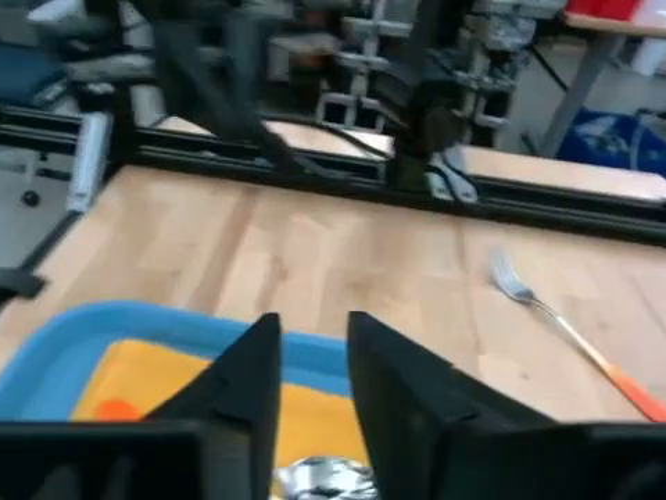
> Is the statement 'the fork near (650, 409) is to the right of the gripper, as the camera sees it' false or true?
true
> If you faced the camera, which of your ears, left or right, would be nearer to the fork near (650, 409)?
left
